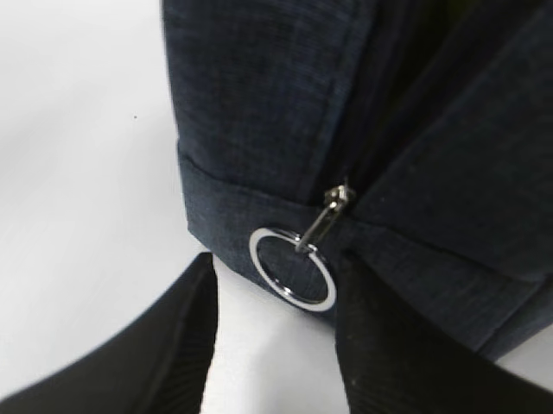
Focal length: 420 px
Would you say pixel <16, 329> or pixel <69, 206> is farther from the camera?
Pixel <69, 206>
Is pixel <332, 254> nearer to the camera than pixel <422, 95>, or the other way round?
Pixel <422, 95>
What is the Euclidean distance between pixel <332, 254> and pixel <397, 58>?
6.2 centimeters
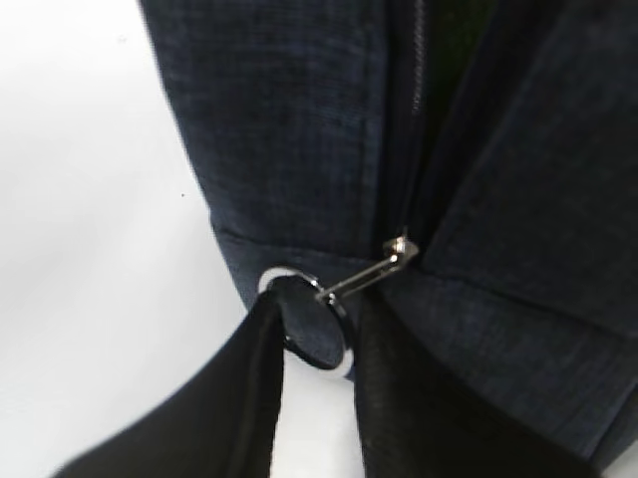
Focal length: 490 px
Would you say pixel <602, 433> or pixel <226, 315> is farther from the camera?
Pixel <226, 315>
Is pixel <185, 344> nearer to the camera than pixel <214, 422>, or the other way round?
Pixel <214, 422>
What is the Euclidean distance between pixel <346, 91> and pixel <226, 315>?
15.4 centimeters
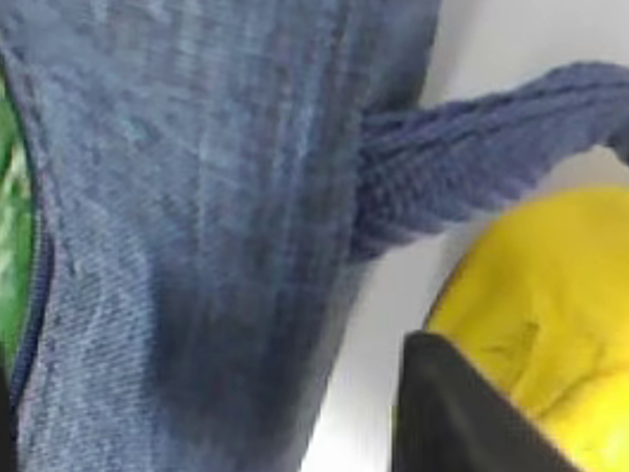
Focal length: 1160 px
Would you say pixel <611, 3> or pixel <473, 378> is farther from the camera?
Pixel <611, 3>
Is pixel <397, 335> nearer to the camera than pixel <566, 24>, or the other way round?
Pixel <566, 24>
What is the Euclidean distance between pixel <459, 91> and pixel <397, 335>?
5.4 centimeters
